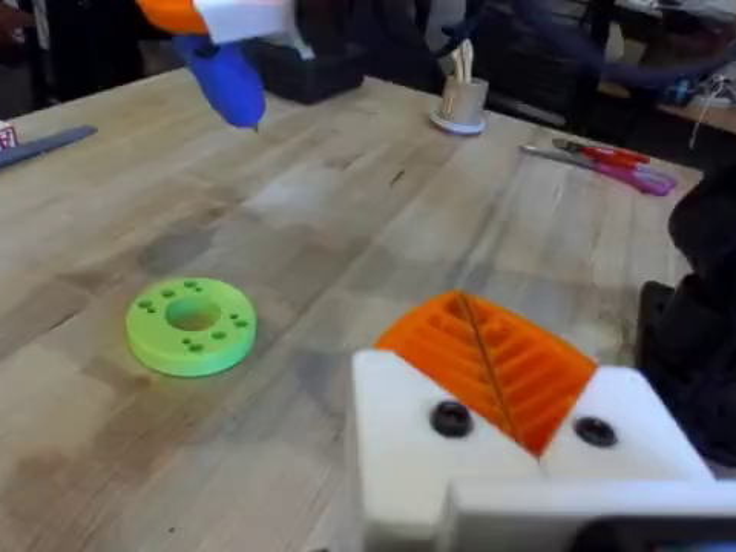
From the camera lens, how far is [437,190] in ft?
2.146

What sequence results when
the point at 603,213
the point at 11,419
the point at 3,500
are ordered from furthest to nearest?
the point at 603,213 > the point at 11,419 > the point at 3,500

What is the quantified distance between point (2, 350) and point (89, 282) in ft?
0.277

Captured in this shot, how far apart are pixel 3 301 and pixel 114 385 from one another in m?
0.121

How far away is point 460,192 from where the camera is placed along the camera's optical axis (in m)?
0.660

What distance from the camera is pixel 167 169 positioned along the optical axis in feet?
1.922

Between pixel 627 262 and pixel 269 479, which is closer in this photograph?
pixel 269 479

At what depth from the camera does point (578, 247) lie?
601 millimetres

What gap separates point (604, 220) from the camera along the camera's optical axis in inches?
26.12

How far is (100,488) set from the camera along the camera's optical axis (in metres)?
0.287

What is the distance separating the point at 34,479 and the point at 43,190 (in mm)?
324

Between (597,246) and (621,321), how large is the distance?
0.428ft

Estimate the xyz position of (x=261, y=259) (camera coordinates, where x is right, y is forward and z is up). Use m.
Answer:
(-0.093, 0.483, 0.014)

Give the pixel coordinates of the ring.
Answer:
[192,325]

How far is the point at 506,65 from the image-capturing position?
1.730 meters

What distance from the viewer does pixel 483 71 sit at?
176.9cm

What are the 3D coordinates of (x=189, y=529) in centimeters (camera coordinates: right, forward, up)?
(-9.2, 28.0, -13.0)

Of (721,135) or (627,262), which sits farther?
(721,135)
